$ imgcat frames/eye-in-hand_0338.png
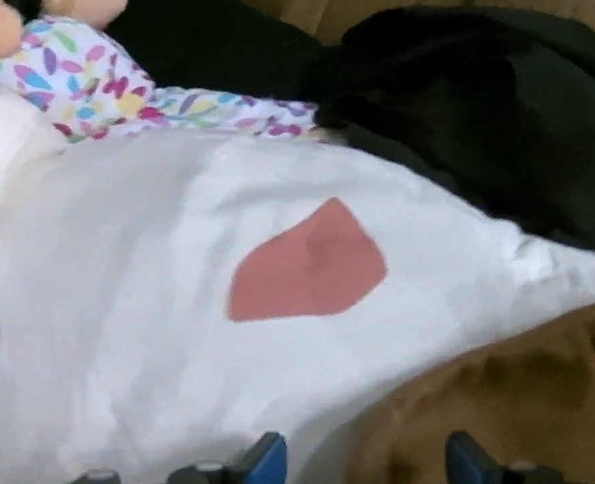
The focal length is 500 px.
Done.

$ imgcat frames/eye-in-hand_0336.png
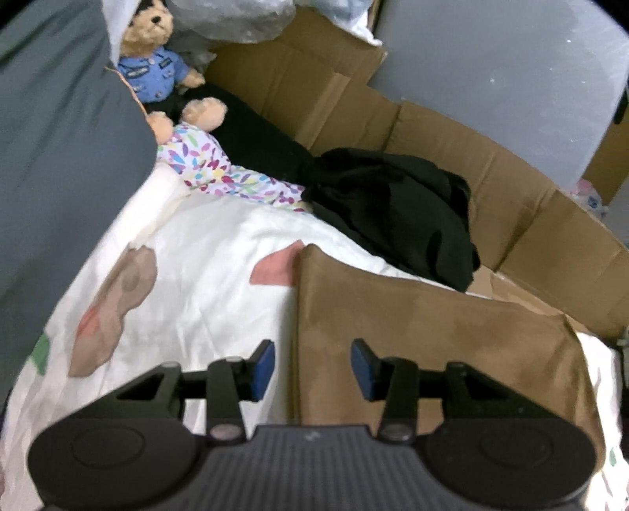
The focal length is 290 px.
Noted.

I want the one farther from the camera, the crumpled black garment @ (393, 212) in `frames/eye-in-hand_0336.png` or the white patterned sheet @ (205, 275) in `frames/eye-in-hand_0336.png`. the crumpled black garment
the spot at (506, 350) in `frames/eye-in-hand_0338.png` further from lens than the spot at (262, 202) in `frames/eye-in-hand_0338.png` no
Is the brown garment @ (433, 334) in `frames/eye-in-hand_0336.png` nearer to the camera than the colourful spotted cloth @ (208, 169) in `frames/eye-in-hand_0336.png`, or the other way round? the brown garment
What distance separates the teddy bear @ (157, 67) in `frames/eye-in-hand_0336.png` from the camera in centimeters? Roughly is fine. 30 centimetres
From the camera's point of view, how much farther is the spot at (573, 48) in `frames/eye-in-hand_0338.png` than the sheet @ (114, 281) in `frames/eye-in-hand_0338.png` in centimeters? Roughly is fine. 10 centimetres
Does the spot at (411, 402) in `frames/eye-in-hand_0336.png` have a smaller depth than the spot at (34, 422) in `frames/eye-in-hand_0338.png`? yes
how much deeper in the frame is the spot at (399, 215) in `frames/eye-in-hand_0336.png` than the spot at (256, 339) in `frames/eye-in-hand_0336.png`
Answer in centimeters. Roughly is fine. 10 centimetres
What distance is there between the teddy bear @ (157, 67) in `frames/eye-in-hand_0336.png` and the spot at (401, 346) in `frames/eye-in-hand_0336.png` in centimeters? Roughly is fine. 51 centimetres
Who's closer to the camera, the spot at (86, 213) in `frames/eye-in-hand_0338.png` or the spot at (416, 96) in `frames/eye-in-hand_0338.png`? the spot at (86, 213) in `frames/eye-in-hand_0338.png`
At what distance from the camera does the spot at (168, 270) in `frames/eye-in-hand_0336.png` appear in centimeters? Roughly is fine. 27 centimetres
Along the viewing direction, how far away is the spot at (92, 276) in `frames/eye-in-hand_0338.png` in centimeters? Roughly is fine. 19 centimetres
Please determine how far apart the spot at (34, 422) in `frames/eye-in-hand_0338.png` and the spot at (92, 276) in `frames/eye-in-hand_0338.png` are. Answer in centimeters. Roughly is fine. 6 centimetres
